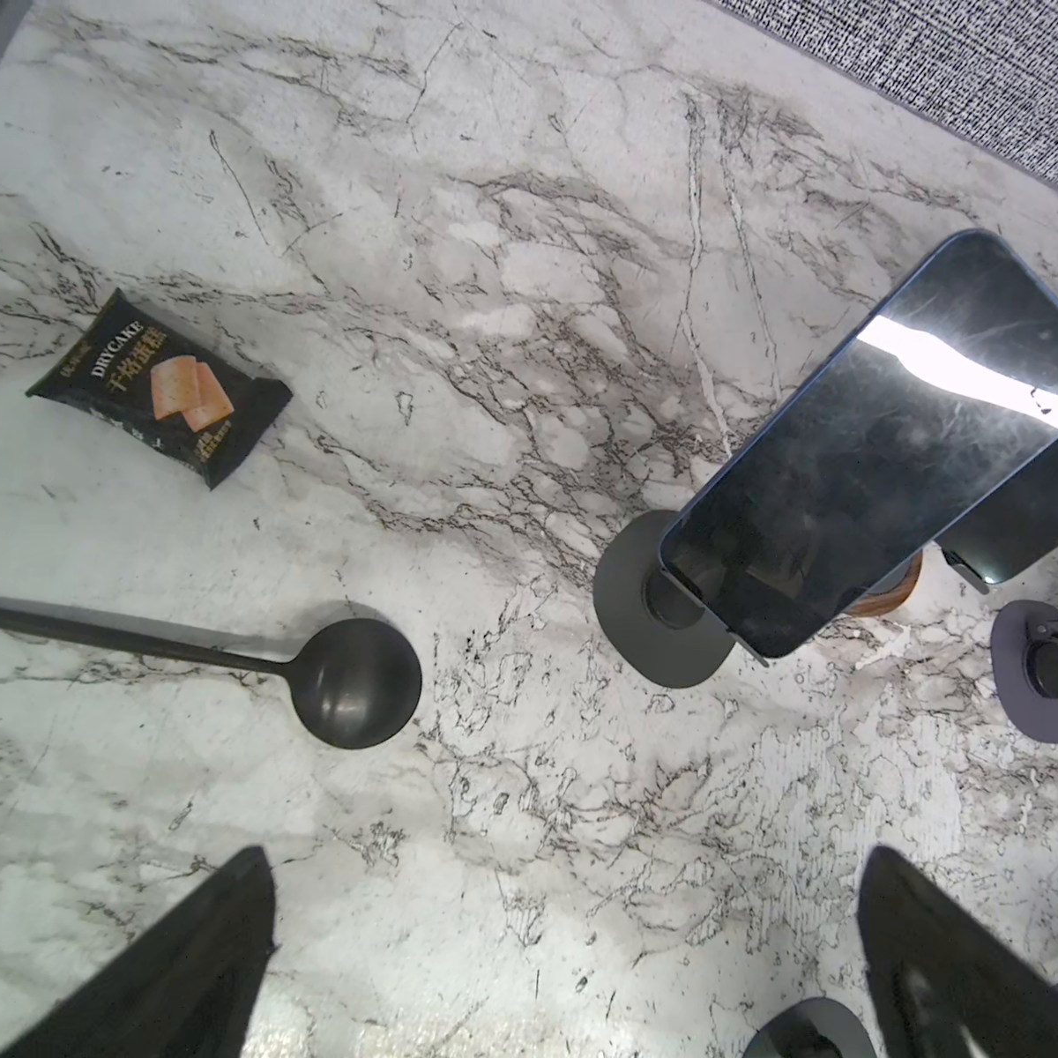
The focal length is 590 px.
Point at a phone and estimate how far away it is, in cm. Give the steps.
Location: (970, 372)
Edge pixels: (808, 378), (948, 526)
Apparent size = √((948 − 808)² + (526 − 378)²) = 204 px
Actual size ≈ 6.8 cm
Depth = focal length × actual size ÷ apparent size = 590 × 6.8 ÷ 204 = 19.7 cm
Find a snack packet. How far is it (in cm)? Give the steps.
Location: (135, 372)
Edge pixels: (135, 436), (189, 340)
Apparent size = √((189 − 135)² + (436 − 340)²) = 110 px
Actual size ≈ 4.2 cm
Depth = focal length × actual size ÷ apparent size = 590 × 4.2 ÷ 110 = 22.5 cm
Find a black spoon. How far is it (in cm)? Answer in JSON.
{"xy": [353, 674], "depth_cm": 23.1}
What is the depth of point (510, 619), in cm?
27.4
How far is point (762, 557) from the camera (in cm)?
22.2
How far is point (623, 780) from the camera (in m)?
0.274
